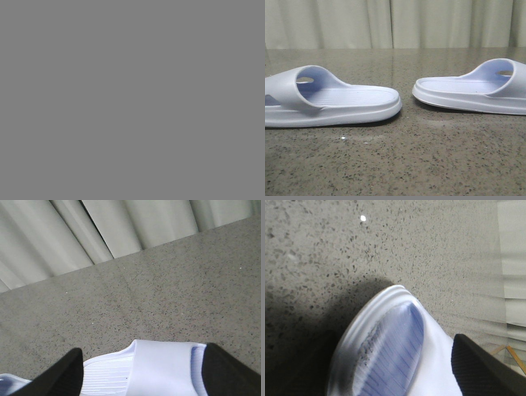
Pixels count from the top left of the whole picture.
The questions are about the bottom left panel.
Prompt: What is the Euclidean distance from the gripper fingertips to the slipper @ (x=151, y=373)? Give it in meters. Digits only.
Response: 0.163

